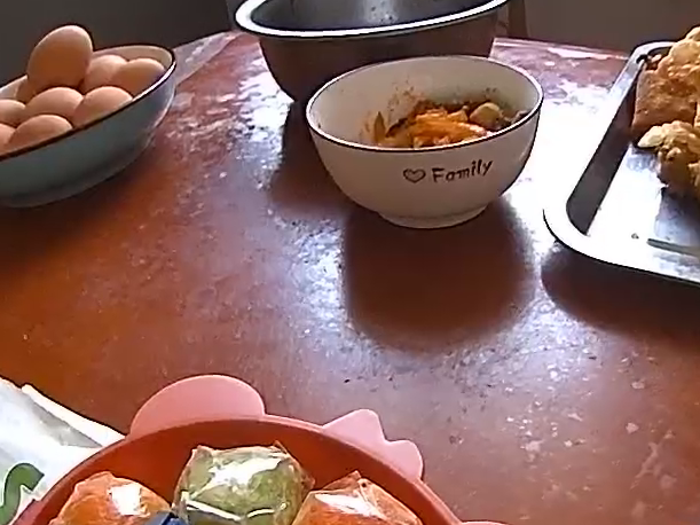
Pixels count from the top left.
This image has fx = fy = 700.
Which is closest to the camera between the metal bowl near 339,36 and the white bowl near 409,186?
The closer one is the white bowl.
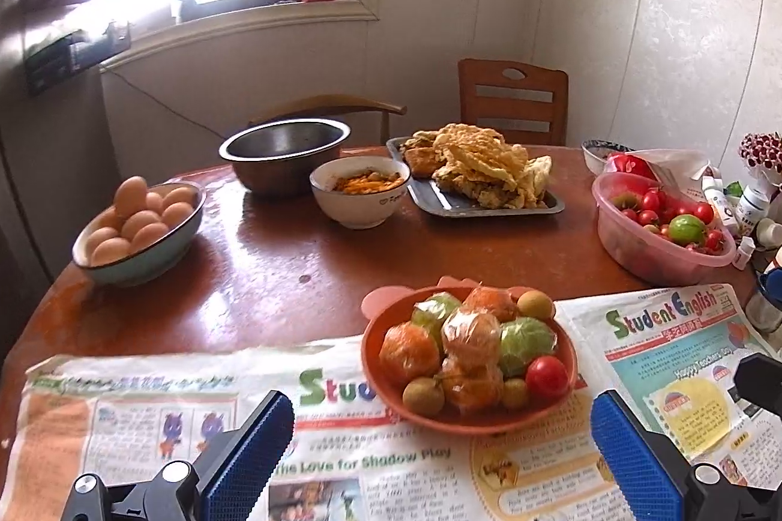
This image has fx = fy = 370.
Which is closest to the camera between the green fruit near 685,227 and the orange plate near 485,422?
The closer one is the orange plate.
